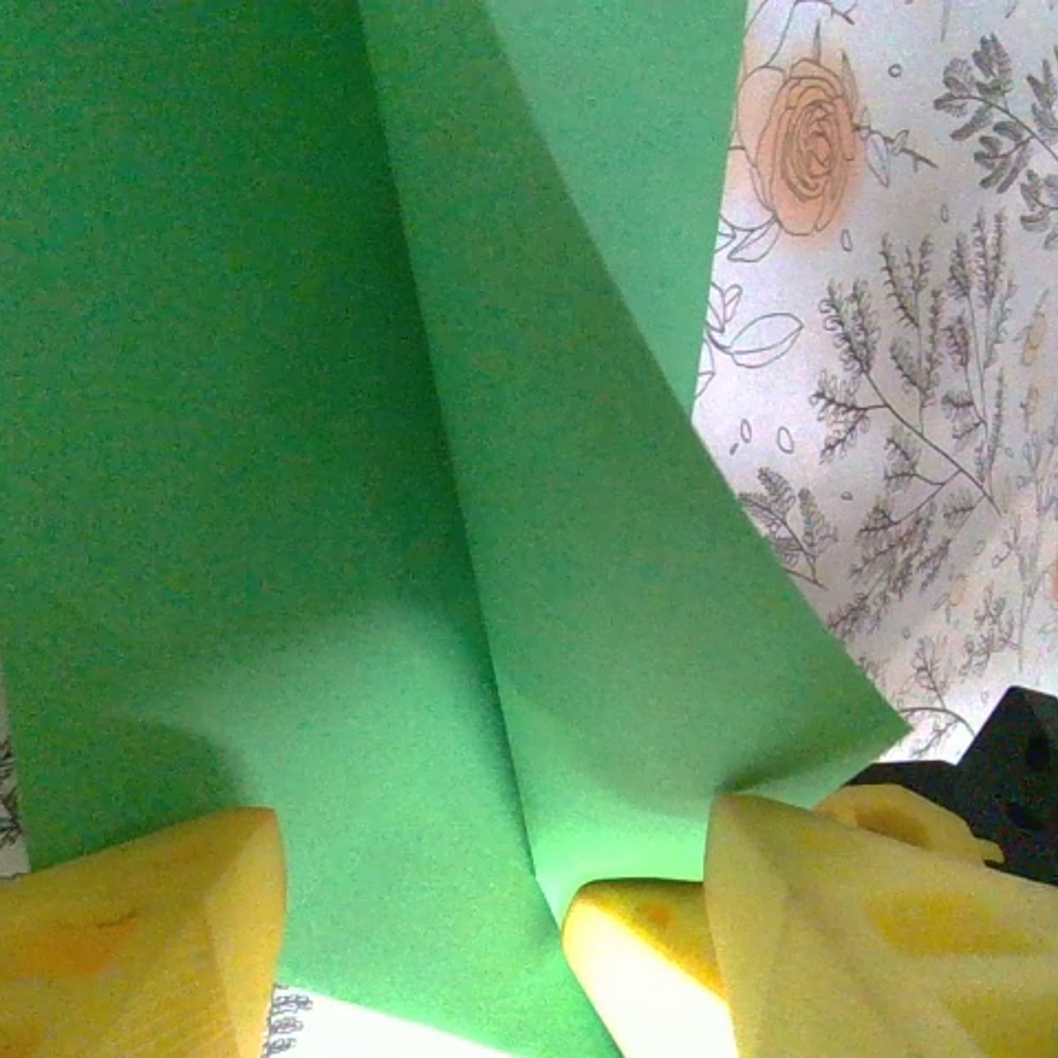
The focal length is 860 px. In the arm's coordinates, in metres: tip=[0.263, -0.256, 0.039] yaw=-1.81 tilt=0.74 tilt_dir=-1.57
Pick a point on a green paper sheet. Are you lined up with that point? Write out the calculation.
Green paper sheet: at (243, 508)
Spot straight below the gripper: (374, 760)
Gap right in the picture ~ -0.014 m
Gap up in the picture ~ 0.037 m
Picture right, in the arm's axes = (cos(yaw), sin(yaw)) = (cos(-1.81), sin(-1.81)) = (-0.237, -0.972)
Picture up, in the arm's axes = (-sin(yaw), cos(yaw)) = (0.972, -0.237)
Move = gap right * picture right + gap up * picture up = -0.014 * (-0.237, -0.972) + 0.037 * (0.972, -0.237) = (0.039, 0.005) m
Goal = tip + move = (0.263, -0.256) + (0.039, 0.005) = (0.302, -0.251) m
Length of the move = sqrt(0.039**2 + 0.005**2) = 0.039 m
Lined up (within 0.02 m)? 0.039 >= 0.02, so no
